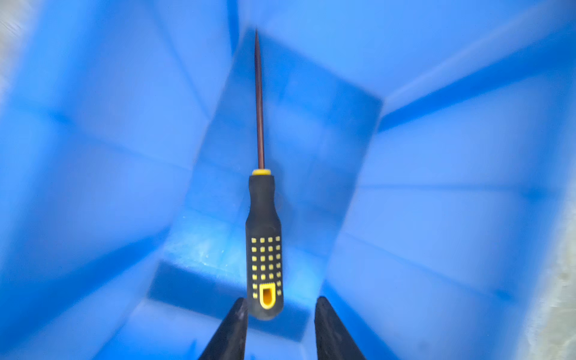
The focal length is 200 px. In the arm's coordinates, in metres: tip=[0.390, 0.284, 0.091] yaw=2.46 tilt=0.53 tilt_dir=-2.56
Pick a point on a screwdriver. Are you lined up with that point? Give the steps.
Screwdriver: at (263, 243)
Where the gripper would land: (273, 273)
Offset right in the picture ~ -0.006 m
Offset up in the picture ~ 0.018 m
Picture right, in the arm's axes = (cos(yaw), sin(yaw)) = (cos(2.46), sin(2.46)) = (-0.777, 0.630)
Picture up, in the arm's axes = (-sin(yaw), cos(yaw)) = (-0.630, -0.777)
Move = offset right * picture right + offset up * picture up = -0.006 * (-0.777, 0.630) + 0.018 * (-0.630, -0.777) = (-0.007, -0.018) m
New position = tip + move = (0.390, 0.284) + (-0.007, -0.018) = (0.383, 0.266) m
Distance to move = sqrt((-0.007)**2 + (-0.018)**2) = 0.019 m
Lined up (within 0.02 m)? 0.019 < 0.02, so yes
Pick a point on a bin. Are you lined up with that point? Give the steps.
Bin: at (437, 156)
Where the gripper would land: (273, 273)
Offset right in the picture ~ 0.082 m
Offset up in the picture ~ 0.066 m
Picture right, in the arm's axes = (cos(yaw), sin(yaw)) = (cos(2.46), sin(2.46)) = (-0.777, 0.630)
Picture up, in the arm's axes = (-sin(yaw), cos(yaw)) = (-0.630, -0.777)
Move = offset right * picture right + offset up * picture up = 0.082 * (-0.777, 0.630) + 0.066 * (-0.630, -0.777) = (-0.105, 0.000) m
New position = tip + move = (0.390, 0.284) + (-0.105, 0.000) = (0.285, 0.284) m
Distance to move = sqrt((-0.105)**2 + 0.000**2) = 0.105 m
Lined up (within 0.02 m)? 0.105 >= 0.02, so no
